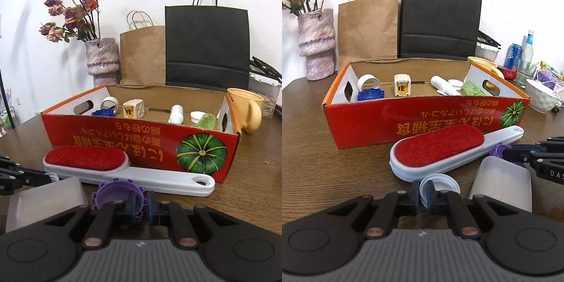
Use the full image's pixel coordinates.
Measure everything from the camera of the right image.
Could you tell me how far apart the red box at pixel (424, 121) and the lint brush at pixel (434, 147) really are?
=> 4.6 cm
Which one is more in the foreground, the red box at pixel (424, 121) or point (390, 93)?
=> the red box at pixel (424, 121)
Measure how far point (390, 93) and the desk at pixel (304, 156) are from each other.
=> 23.0 cm
Which would the camera see as farther away: the lint brush at pixel (434, 147) or point (363, 96)?
=> point (363, 96)
Quick one: point (349, 97) nearer the lens than point (370, 137)? True or false?
=> false
